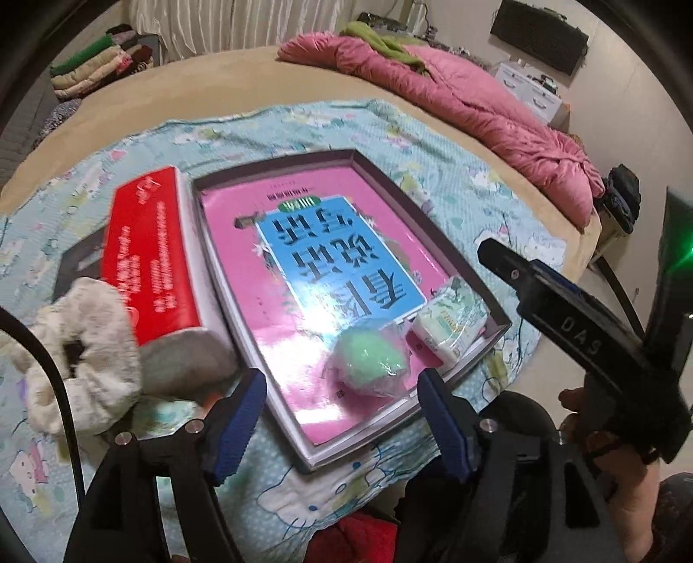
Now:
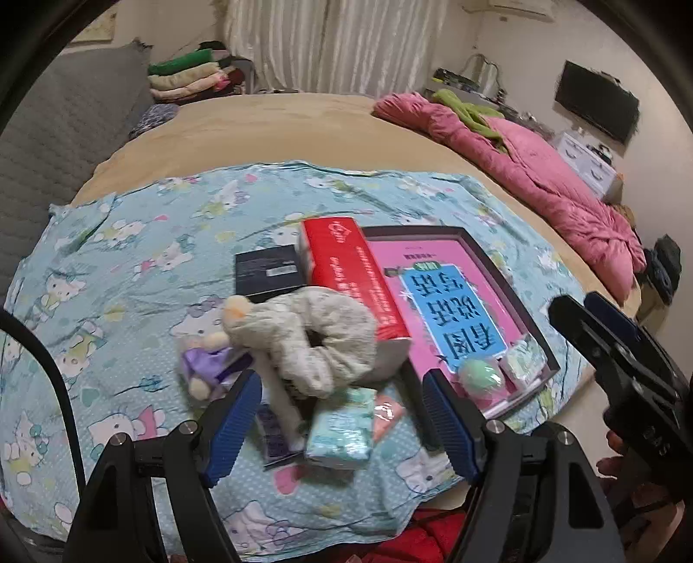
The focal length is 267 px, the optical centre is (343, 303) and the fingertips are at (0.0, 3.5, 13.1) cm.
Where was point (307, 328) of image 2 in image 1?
[73, 339]
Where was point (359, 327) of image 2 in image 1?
[104, 330]
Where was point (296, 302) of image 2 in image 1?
[64, 306]
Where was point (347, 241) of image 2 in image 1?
[151, 200]
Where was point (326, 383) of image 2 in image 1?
[81, 417]
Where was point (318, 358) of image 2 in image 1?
[74, 383]
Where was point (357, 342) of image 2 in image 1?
[106, 353]
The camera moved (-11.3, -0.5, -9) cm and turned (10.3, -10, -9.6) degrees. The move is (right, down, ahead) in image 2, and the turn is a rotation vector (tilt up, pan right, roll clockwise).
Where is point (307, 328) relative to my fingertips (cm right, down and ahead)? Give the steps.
In image 1: (73, 339)
Lens distortion: too large to triangulate
Depth by eye ≈ 20.4 cm
Right of the camera = (x - centre x) · depth / focal length = (307 - 343) · 20.4 / 267 = -2.8 cm
Down from the camera = (y - centre y) · depth / focal length = (328 - 303) · 20.4 / 267 = 1.9 cm
From the fingertips = (right, down, depth) - fingertips = (-2.8, 1.9, 20.4) - (0.0, 3.5, 13.1) = (-2.8, -1.6, 7.3) cm
Would the fingertips close on that exact spot? no
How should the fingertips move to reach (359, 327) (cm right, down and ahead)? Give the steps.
In image 1: (104, 330)
Lens distortion: too large to triangulate
Depth by eye ≈ 19.8 cm
Right of the camera = (x - centre x) · depth / focal length = (359 - 343) · 19.8 / 267 = 1.2 cm
Down from the camera = (y - centre y) · depth / focal length = (327 - 303) · 19.8 / 267 = 1.8 cm
From the fingertips = (right, down, depth) - fingertips = (1.2, 1.8, 19.8) - (0.0, 3.5, 13.1) = (1.2, -1.7, 6.7) cm
Would the fingertips close on that exact spot? no
